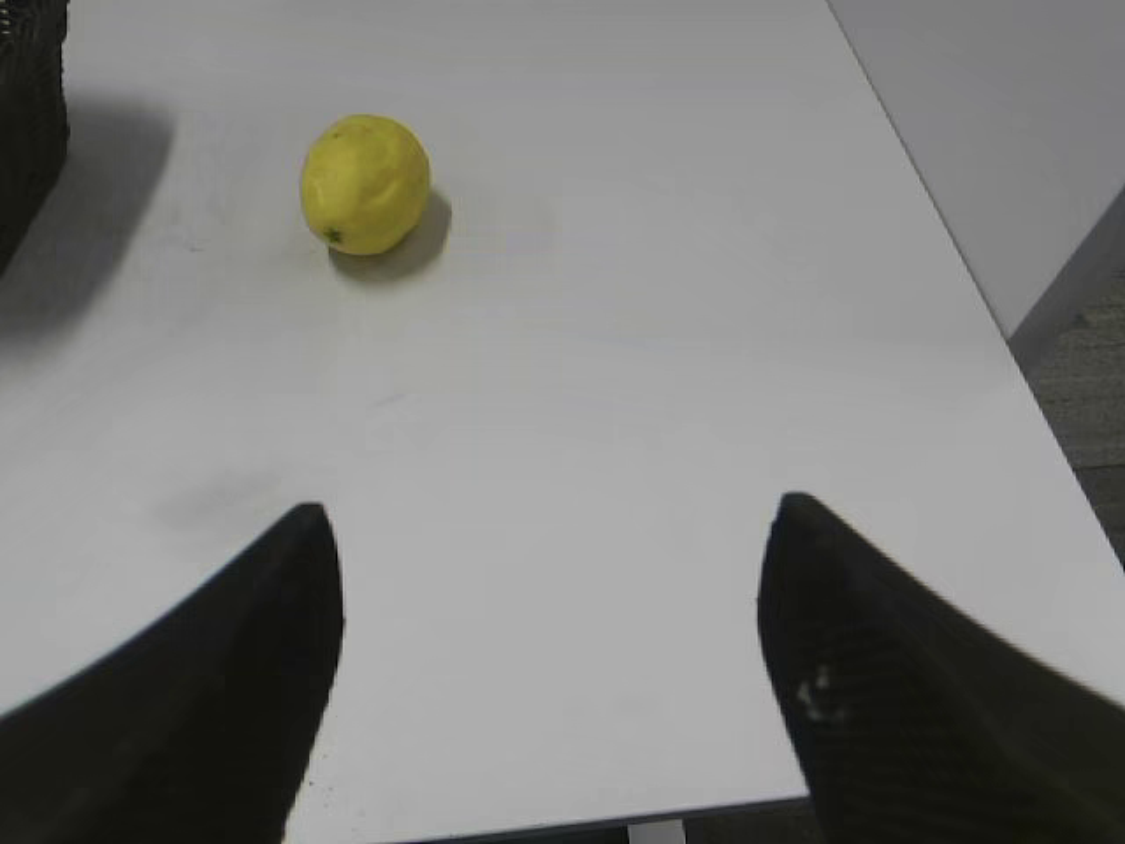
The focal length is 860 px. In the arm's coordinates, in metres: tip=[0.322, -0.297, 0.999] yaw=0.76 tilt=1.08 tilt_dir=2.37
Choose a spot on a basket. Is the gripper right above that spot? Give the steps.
Basket: at (27, 106)
Spot straight below the gripper: (591, 840)
Error right in the image ≈ -0.245 m
Error up in the image ≈ 0.294 m
Image right, in the arm's axes = (cos(yaw), sin(yaw)) = (cos(0.76), sin(0.76)) = (0.725, 0.689)
Image up, in the arm's axes = (-sin(yaw), cos(yaw)) = (-0.689, 0.725)
Move = error right * image right + error up * image up = -0.245 * (0.725, 0.689) + 0.294 * (-0.689, 0.725) = (-0.380, 0.044) m
Target = tip + move = (0.322, -0.297) + (-0.380, 0.044) = (-0.058, -0.253) m
Length of the move = sqrt((-0.380)^2 + 0.044^2) = 0.383 m
Lined up (within 0.02 m)? 0.383 >= 0.02, so no
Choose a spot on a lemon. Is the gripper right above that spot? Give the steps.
Lemon: at (364, 181)
Spot straight below the gripper: (591, 840)
Error right in the image ≈ -0.092 m
Error up in the image ≈ 0.260 m
Image right, in the arm's axes = (cos(yaw), sin(yaw)) = (cos(0.76), sin(0.76)) = (0.725, 0.689)
Image up, in the arm's axes = (-sin(yaw), cos(yaw)) = (-0.689, 0.725)
Move = error right * image right + error up * image up = -0.092 * (0.725, 0.689) + 0.260 * (-0.689, 0.725) = (-0.246, 0.125) m
Target = tip + move = (0.322, -0.297) + (-0.246, 0.125) = (0.076, -0.172) m
Length of the move = sqrt((-0.246)^2 + 0.125^2) = 0.276 m
Lined up (within 0.02 m)? 0.276 >= 0.02, so no
